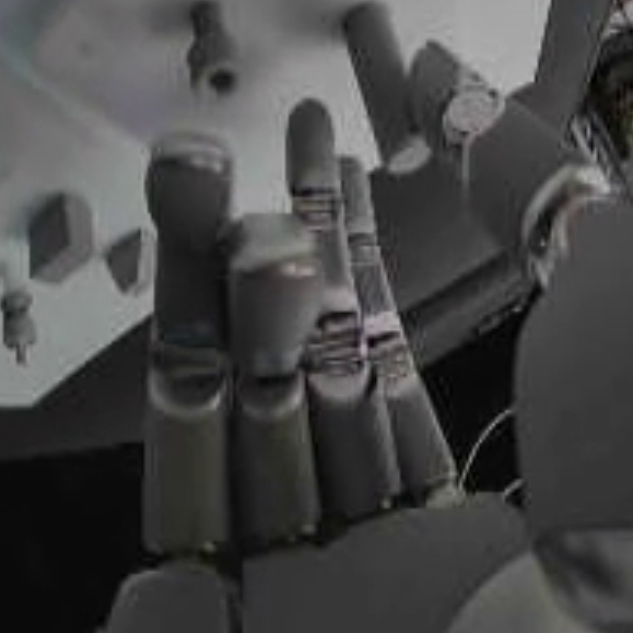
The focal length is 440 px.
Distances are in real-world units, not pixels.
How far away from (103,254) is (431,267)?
1.241 ft

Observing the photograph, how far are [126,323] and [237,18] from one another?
197 mm

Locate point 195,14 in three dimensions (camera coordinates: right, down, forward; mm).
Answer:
(-36, -61, 106)

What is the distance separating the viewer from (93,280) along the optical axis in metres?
0.212

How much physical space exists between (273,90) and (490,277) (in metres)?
0.792

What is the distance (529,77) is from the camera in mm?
200

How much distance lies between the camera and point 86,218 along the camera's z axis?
14.7 cm

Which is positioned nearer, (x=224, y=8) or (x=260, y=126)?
(x=224, y=8)

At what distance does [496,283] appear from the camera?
0.883 m

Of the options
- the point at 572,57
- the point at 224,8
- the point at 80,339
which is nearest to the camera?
the point at 224,8

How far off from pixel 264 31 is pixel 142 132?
0.050 m

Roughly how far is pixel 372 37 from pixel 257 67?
3.9cm

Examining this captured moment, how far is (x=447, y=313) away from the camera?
2.959 ft

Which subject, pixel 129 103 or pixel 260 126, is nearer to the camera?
pixel 129 103

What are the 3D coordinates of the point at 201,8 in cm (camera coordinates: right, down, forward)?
(-3.4, -6.2, 10.5)

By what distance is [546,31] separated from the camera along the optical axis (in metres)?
0.168

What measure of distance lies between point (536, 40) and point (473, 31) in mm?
45

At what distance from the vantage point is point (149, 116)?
136 mm

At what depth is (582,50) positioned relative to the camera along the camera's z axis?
0.192 m

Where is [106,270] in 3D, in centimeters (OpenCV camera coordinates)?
(-10.2, -1.5, 20.9)

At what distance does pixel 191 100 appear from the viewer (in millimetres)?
137

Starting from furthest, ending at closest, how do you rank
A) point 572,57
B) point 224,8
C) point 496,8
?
point 572,57 → point 496,8 → point 224,8

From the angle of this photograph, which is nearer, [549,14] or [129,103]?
[129,103]
